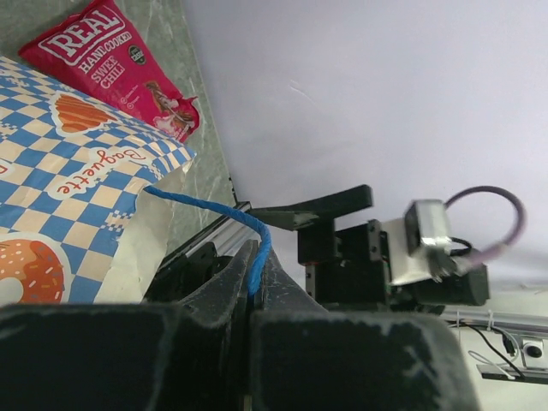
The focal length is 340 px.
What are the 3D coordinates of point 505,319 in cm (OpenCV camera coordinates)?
(49.8, 24.0, 71.0)

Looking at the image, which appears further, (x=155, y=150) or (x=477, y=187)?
(x=477, y=187)

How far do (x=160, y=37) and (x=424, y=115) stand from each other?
1.760 ft

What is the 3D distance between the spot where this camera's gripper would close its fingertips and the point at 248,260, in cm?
3.4

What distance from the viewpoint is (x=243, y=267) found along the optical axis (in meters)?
0.11

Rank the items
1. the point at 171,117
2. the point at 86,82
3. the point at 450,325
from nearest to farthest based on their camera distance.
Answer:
1. the point at 86,82
2. the point at 171,117
3. the point at 450,325

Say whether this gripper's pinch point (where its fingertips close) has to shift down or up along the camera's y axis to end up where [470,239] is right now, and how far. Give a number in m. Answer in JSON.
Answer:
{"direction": "down", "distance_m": 0.051}

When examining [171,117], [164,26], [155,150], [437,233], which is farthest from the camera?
[164,26]

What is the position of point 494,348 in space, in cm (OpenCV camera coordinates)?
(43.7, 27.9, 65.4)

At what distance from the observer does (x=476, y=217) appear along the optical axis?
0.72 meters

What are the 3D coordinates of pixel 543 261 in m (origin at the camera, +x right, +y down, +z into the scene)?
(0.579, 0.115, 0.711)

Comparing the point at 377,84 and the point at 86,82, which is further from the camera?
the point at 377,84

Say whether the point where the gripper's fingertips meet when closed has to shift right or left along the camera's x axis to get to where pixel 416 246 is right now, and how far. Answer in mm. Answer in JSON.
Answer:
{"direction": "right", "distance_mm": 116}

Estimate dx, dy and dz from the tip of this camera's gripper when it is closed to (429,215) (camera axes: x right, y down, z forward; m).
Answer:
(0.124, -0.013, 0.119)

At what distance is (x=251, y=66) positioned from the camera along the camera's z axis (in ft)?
2.43

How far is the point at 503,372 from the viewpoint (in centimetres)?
58.5

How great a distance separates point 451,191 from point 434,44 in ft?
0.96

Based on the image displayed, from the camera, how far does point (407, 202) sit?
742 millimetres

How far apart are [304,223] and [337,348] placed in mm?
310

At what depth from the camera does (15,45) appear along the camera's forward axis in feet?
1.38

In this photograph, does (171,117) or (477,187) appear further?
(477,187)

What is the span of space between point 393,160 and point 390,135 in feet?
0.18

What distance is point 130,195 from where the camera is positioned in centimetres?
19.1

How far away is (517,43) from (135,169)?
0.66 meters

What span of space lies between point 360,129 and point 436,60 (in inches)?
7.31

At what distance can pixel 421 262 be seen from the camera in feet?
0.93

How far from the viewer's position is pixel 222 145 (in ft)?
2.79
